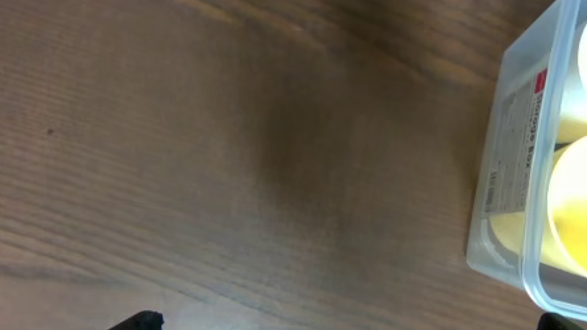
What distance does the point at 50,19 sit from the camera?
0.30 m

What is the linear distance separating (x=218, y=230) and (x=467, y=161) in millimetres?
174

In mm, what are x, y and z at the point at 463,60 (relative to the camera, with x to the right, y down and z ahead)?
(122, -76, 300)

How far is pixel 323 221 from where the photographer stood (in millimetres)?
281

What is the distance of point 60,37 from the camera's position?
29.6cm

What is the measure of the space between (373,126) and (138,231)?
6.54 inches

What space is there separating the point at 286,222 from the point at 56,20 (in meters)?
0.20

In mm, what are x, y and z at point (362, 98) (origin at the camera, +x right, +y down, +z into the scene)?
(48, -46, 294)

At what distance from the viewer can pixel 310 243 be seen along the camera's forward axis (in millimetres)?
279

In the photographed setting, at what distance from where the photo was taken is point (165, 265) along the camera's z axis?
275 millimetres

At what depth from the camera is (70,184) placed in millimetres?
282

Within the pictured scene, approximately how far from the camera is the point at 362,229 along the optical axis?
11.04 inches

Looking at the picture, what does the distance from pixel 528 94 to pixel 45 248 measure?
30.3cm

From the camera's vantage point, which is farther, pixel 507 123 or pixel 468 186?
pixel 468 186

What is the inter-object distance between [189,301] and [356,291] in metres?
0.10

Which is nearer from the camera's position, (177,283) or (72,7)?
(177,283)

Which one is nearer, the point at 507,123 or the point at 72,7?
the point at 507,123

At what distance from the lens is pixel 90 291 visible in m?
0.27

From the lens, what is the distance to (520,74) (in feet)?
0.85

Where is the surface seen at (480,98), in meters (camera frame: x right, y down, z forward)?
(0.134, -0.048, 0.296)

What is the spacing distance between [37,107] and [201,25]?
114mm
